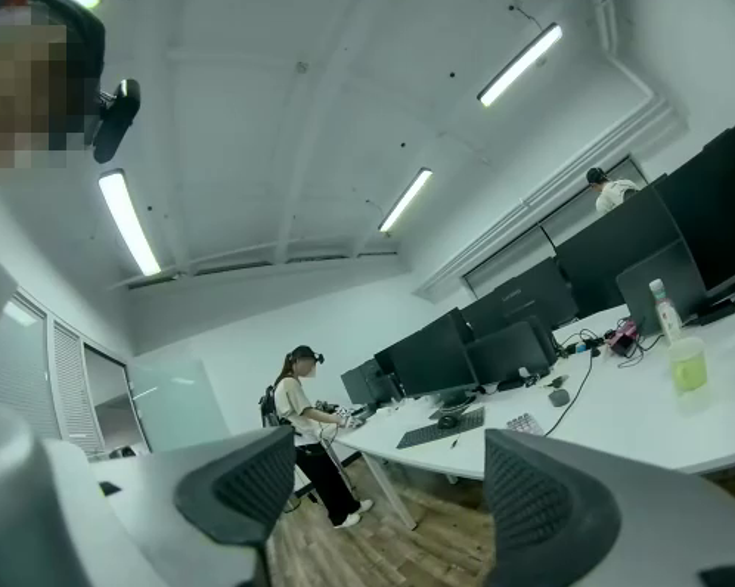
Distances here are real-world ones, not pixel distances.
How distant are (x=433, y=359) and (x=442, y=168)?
3260 millimetres

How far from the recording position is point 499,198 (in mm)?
2854

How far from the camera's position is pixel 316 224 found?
11.304 feet

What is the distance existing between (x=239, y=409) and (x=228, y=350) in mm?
766

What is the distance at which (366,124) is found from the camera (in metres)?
2.253

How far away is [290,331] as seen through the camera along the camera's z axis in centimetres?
306.9

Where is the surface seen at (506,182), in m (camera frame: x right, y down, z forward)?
(1.942, -1.652, 2.700)

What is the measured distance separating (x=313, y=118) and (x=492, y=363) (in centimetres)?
251.2

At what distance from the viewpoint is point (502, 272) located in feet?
11.415

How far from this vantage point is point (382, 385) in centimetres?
178.0

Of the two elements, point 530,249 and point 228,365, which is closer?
point 228,365

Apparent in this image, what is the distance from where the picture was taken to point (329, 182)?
283.0 centimetres

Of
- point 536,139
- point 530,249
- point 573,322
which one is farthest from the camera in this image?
point 530,249

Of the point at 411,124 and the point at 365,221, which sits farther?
the point at 365,221

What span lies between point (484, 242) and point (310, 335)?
3.022 meters

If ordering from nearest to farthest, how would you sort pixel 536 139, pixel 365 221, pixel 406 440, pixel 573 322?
1. pixel 406 440
2. pixel 573 322
3. pixel 536 139
4. pixel 365 221

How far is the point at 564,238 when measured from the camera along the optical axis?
260.7 cm

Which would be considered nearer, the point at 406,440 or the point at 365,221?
the point at 406,440

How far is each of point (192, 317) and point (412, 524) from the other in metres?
3.334

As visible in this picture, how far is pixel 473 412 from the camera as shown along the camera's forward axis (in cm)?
78.2

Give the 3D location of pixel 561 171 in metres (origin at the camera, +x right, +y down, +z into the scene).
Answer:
(2.341, -1.602, 2.035)

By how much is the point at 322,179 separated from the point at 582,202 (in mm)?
3614

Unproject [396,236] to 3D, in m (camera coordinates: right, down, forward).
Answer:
(0.576, -1.169, 4.497)
